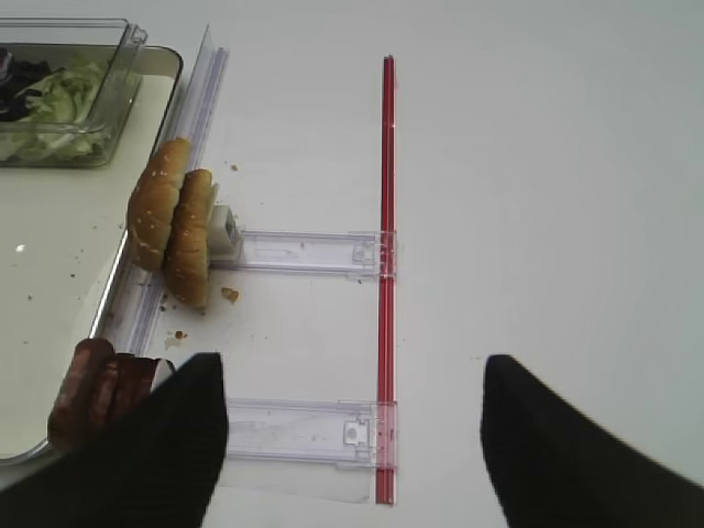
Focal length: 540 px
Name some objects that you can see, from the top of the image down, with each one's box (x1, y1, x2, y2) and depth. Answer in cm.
- clear plastic container: [0, 19, 146, 167], 46.1 cm
- metal tray: [0, 47, 183, 466], 40.8 cm
- red strip: [376, 56, 396, 505], 30.9 cm
- bread bun: [127, 139, 190, 272], 30.5 cm
- bread bun: [164, 169, 213, 309], 32.1 cm
- brown sausage: [47, 339, 114, 451], 26.1 cm

